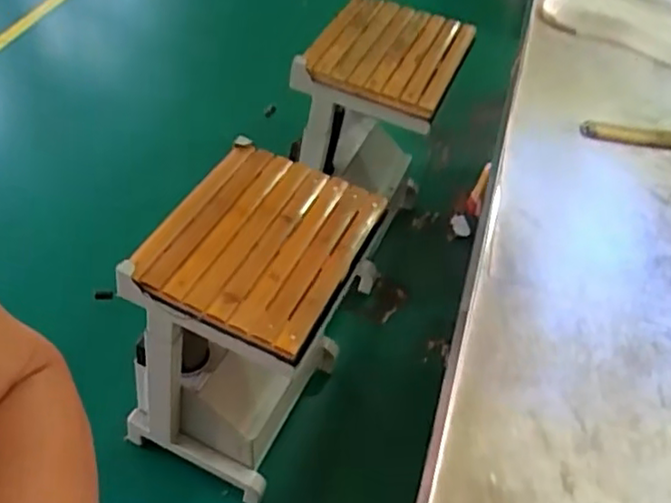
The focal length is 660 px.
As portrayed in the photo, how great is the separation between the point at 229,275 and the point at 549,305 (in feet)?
1.516

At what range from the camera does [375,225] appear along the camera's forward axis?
1081 millimetres

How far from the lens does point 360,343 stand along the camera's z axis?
4.993 ft

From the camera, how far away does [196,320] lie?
2.913ft

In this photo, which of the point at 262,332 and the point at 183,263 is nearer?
the point at 262,332

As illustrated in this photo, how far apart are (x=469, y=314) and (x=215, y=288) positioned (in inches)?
16.26

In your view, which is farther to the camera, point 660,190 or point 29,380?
point 660,190

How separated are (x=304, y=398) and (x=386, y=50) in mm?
720

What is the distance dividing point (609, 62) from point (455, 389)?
1.968 feet

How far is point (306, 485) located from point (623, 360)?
74.7 cm

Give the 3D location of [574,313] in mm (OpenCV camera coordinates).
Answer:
(213, 58, 635)

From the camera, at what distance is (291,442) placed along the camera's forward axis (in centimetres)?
126.6

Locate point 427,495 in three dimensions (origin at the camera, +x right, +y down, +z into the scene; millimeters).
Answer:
(67, 180, 487)

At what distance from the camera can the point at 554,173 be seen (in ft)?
2.542

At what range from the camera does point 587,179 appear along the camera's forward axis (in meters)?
0.780

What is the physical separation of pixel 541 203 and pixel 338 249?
14.33 inches

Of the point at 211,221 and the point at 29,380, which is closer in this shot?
the point at 29,380

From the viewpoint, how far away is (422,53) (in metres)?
1.458

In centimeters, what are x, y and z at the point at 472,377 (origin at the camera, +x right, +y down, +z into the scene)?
(11.1, 10.5, 55.9)

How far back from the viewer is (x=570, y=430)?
1.783 feet

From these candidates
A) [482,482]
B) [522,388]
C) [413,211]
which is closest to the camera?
[482,482]

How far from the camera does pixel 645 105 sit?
900 mm

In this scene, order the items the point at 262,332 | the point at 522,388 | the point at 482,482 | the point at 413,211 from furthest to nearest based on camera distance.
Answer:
the point at 413,211
the point at 262,332
the point at 522,388
the point at 482,482
